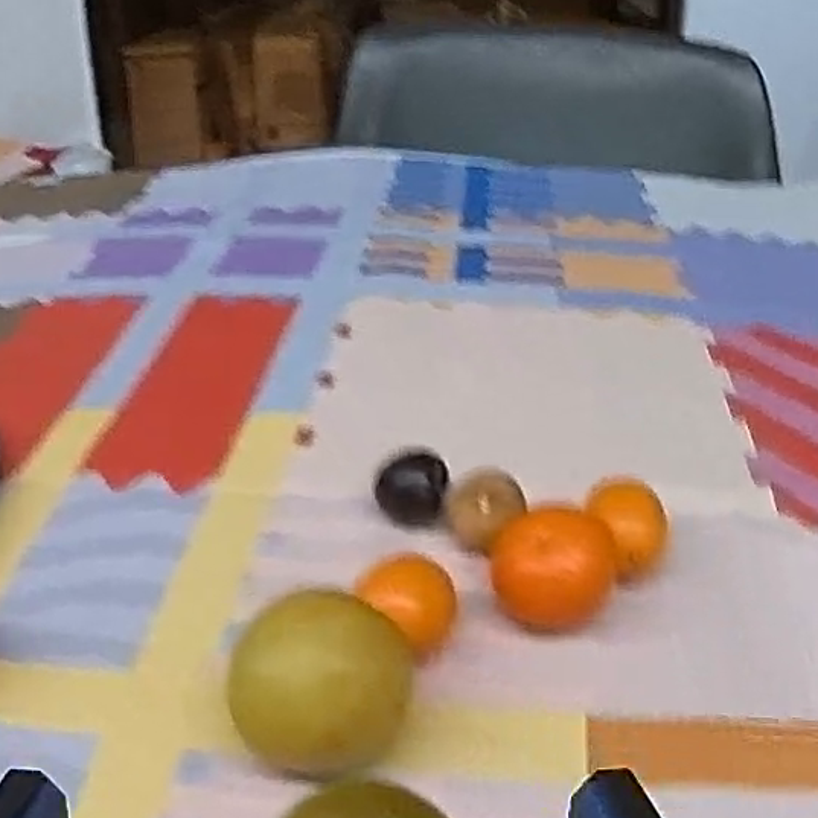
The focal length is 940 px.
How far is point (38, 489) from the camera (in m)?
0.366
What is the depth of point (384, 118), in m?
0.715
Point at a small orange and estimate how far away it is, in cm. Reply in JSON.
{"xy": [552, 558], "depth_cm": 27.3}
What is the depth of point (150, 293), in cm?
51.3
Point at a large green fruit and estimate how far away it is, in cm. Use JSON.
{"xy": [323, 667], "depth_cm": 23.0}
